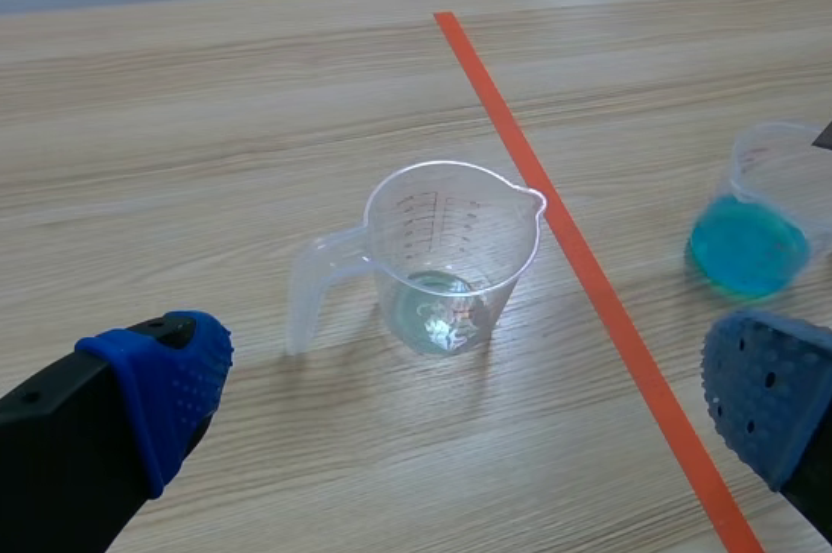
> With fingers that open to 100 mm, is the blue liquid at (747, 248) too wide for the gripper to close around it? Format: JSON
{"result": false}
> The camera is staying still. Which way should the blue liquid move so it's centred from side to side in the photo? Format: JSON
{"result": "left"}
